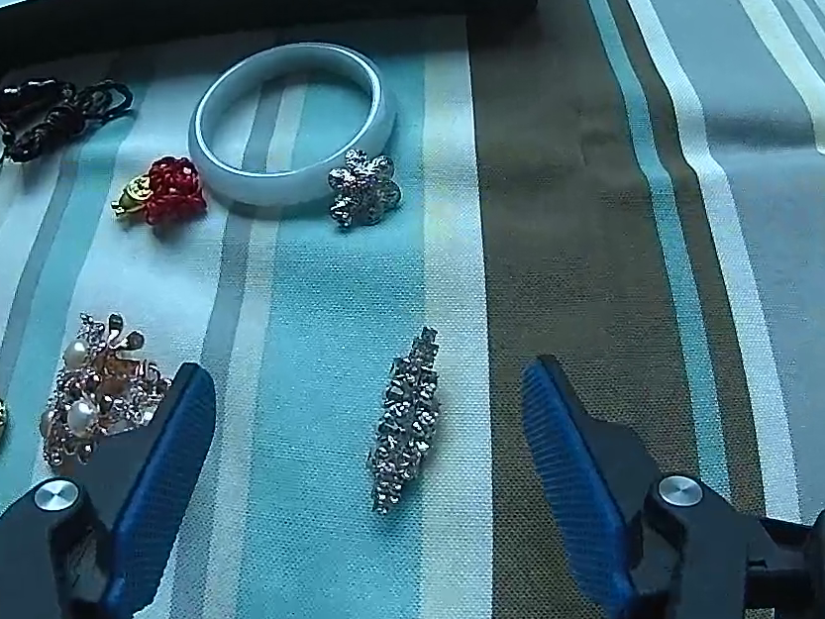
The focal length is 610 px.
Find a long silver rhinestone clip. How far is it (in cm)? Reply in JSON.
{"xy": [407, 418], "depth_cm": 13.4}
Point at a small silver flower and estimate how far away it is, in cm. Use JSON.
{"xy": [362, 188], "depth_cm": 17.1}
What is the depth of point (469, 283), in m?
0.158
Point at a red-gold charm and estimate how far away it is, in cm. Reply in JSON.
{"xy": [164, 190], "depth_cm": 18.0}
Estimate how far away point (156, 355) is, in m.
0.158
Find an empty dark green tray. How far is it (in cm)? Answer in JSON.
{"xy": [204, 20], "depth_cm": 23.2}
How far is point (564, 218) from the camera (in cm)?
16.5
